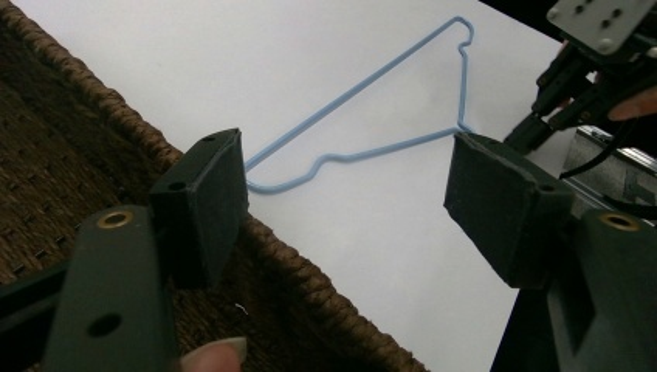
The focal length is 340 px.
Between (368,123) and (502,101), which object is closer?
(368,123)

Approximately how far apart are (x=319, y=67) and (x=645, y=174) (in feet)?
5.527

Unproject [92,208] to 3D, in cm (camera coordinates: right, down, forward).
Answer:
(-15.2, 1.4, 21.4)

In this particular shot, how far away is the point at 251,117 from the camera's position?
28.7cm

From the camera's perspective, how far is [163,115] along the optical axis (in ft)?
0.882

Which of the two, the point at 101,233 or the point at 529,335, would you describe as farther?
the point at 529,335

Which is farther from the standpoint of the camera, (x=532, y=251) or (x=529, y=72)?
(x=529, y=72)

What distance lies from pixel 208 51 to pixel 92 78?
0.218 metres

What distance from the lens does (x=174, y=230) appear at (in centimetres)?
7.7

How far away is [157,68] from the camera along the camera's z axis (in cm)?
29.5

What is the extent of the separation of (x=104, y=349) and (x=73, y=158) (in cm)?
23.6

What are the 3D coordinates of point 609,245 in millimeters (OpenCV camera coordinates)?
(54, 11, 64)

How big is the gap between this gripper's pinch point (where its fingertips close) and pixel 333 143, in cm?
18.6

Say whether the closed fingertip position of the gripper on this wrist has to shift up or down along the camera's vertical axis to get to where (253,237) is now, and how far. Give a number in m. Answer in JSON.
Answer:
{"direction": "down", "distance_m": 0.019}

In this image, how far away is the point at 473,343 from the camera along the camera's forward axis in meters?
0.220

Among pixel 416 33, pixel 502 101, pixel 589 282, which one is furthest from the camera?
pixel 416 33

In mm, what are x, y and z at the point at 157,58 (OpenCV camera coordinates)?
(-155, -116, 302)

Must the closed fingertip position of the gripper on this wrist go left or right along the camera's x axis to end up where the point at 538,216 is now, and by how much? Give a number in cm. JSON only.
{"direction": "right", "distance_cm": 4.3}

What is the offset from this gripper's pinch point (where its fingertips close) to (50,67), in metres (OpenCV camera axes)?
(-0.117, -0.043, 0.026)

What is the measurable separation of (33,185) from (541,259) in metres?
0.276

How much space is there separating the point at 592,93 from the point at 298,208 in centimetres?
24.4

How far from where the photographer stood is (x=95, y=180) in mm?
224

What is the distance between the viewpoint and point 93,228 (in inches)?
2.84

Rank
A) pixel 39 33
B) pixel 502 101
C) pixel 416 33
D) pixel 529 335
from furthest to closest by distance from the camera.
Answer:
1. pixel 416 33
2. pixel 502 101
3. pixel 529 335
4. pixel 39 33

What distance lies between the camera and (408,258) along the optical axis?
245 mm

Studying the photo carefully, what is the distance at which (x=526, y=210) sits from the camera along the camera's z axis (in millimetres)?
76

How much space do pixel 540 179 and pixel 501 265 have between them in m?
0.024
